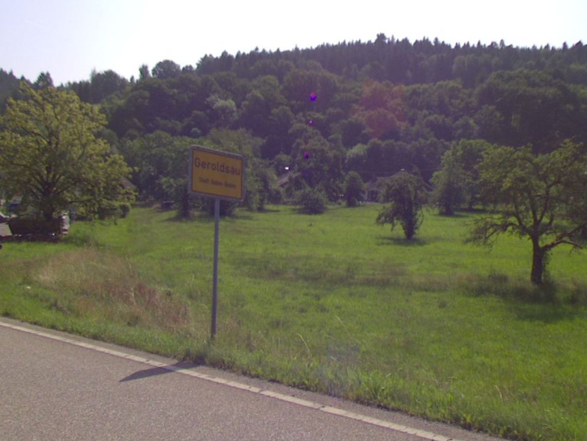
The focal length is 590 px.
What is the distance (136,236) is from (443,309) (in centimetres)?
3364

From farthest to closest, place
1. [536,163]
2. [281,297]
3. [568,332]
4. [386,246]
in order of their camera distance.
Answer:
[386,246], [536,163], [281,297], [568,332]

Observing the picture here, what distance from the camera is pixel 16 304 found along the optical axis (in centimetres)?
1072

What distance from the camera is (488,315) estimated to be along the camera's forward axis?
21.6 meters

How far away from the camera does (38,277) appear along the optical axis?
1469cm

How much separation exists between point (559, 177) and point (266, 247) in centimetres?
2072

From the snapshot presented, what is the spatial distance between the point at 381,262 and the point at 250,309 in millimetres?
15105

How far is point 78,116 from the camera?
4125cm

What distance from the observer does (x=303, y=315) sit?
2059 cm

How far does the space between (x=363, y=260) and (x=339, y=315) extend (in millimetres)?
16058

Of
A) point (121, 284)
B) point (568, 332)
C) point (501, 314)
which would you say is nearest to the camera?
point (121, 284)

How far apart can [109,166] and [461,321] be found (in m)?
28.6

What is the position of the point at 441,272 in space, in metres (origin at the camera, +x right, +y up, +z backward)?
(7.93, -2.69, -31.73)

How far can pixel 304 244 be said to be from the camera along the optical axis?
148ft

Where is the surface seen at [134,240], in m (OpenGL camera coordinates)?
(-12.52, -1.51, -46.70)

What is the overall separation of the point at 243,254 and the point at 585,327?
23.1 m

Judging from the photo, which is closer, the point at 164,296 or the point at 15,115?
the point at 164,296

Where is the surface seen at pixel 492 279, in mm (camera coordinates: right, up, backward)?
(9524, -2725, -28343)

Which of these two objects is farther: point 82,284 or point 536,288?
point 536,288

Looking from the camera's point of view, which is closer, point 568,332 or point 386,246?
point 568,332

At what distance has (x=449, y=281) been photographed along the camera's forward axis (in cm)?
2836

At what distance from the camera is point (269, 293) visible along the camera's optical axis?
2531cm

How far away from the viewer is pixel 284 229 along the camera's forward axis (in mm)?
62759
